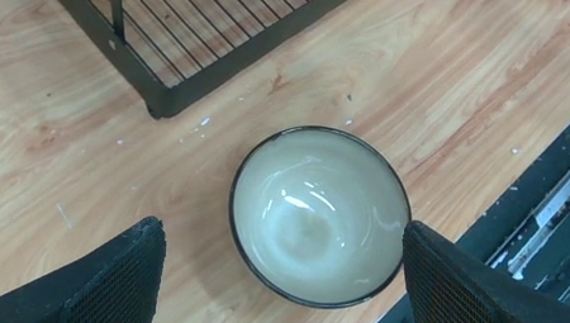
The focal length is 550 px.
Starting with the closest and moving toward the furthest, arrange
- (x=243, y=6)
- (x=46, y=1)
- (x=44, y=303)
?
(x=44, y=303) → (x=46, y=1) → (x=243, y=6)

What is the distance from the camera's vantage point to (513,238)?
481 mm

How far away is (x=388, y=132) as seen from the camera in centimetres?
49.1

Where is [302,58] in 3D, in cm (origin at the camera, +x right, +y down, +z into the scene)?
(1.6, -9.4, 49.9)

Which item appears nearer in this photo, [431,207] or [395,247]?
[395,247]

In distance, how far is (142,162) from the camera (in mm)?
430

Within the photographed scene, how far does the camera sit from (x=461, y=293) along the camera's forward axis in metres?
0.098

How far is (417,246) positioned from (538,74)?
0.498 m

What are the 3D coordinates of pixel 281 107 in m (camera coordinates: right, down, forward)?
(-0.003, -0.047, 0.476)

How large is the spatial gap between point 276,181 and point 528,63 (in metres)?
0.316

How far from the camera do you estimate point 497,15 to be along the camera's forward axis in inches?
22.69

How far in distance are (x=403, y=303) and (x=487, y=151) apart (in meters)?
0.168

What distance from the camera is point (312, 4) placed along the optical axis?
444 millimetres

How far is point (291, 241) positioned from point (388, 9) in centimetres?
26.5

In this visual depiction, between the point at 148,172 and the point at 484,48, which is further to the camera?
the point at 484,48

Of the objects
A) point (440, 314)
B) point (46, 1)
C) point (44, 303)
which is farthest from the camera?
point (46, 1)

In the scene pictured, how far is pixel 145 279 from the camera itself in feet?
0.417

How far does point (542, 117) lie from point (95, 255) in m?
0.520

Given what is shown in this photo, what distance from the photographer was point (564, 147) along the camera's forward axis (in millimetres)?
537

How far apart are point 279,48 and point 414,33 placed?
0.467ft

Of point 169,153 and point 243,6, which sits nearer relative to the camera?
point 169,153

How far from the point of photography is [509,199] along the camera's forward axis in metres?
0.499

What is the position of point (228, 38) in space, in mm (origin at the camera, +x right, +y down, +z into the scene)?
(-51, -110, 490)
